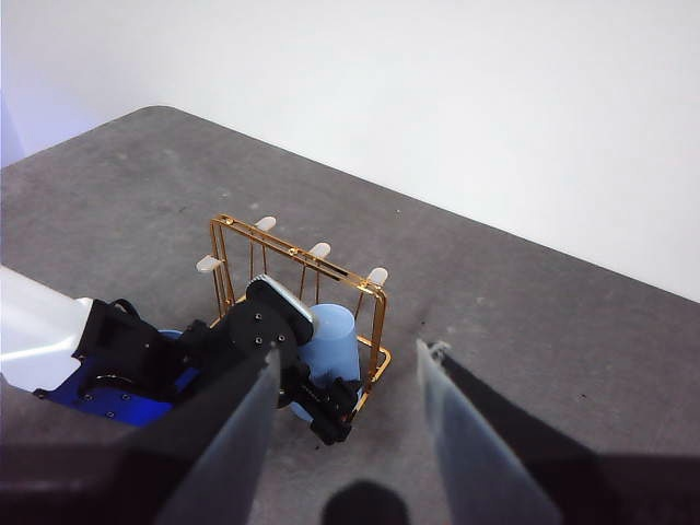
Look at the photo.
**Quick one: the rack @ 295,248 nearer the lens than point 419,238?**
yes

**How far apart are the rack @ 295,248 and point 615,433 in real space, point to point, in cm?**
~44.5cm

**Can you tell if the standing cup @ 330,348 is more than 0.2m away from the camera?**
yes

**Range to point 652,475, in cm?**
~5.7cm

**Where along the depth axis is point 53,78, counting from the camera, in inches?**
~45.7in

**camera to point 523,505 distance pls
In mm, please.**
~77mm

